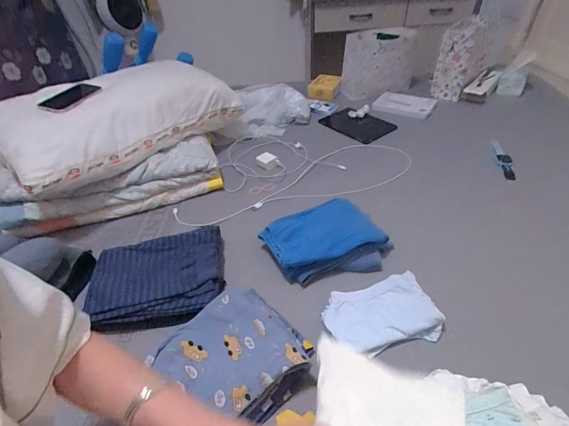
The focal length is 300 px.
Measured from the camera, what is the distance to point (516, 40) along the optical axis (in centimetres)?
141.3

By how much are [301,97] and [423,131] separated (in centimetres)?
48.2

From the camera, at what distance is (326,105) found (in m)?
1.28

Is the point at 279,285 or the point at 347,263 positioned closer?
the point at 347,263

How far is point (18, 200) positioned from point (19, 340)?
2.159 ft

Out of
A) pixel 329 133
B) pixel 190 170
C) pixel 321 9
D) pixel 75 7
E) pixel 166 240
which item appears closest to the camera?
pixel 166 240

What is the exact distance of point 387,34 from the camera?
120.2 centimetres

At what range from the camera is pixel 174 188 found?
85.6cm

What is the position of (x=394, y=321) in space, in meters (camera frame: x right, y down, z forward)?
(0.199, 0.196, 0.548)

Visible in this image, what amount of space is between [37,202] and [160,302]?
456mm

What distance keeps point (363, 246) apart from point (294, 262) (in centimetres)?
14.8

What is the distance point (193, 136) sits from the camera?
915 mm

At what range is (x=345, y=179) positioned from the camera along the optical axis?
0.90m

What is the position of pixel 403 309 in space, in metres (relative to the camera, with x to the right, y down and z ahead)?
(0.220, 0.179, 0.561)

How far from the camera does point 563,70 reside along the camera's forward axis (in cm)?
117.9

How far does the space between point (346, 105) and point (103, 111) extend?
0.89m

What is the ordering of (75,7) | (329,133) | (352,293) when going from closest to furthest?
(352,293)
(329,133)
(75,7)

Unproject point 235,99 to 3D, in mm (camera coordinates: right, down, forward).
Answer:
(-162, -377, 1006)

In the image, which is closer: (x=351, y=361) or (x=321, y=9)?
(x=351, y=361)

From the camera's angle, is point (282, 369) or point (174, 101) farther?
point (174, 101)

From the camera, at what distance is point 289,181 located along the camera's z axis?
2.994 ft

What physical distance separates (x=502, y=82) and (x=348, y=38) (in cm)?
67.9

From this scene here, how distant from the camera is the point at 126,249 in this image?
0.66m
